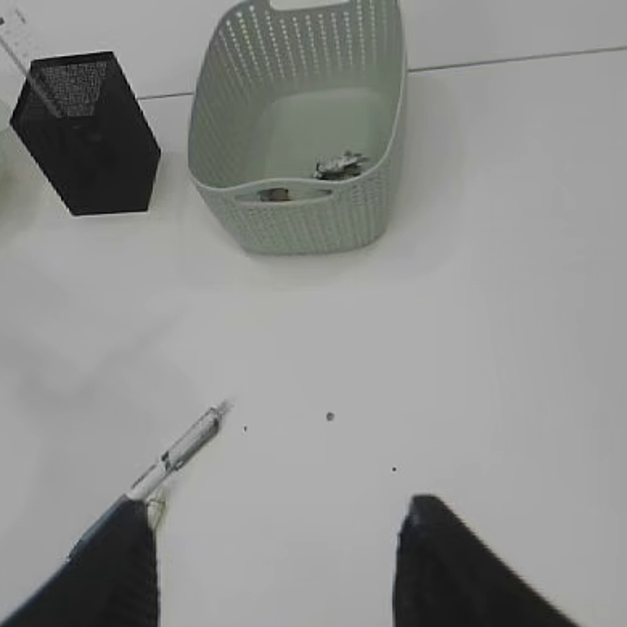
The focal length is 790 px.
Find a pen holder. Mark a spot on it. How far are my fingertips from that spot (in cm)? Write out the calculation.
Where the fingertips would meet: at (270, 520), depth ≈ 12.1 cm
Pen holder: at (79, 121), depth ≈ 59.4 cm
Ahead = object depth - fingertip depth = 59.4 - 12.1 = 47.3 cm
Right of the fingertips ≈ -14.8 cm
Down from the fingertips ≈ -20.0 cm
Distance = √(ahead² + right² + down²) = √(47.3² + (-14.8)² + (-20.0)²) = 53.4 cm
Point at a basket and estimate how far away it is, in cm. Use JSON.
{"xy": [301, 89], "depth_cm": 70.2}
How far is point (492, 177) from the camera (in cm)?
61.4
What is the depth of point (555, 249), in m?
0.568
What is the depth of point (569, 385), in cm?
51.4
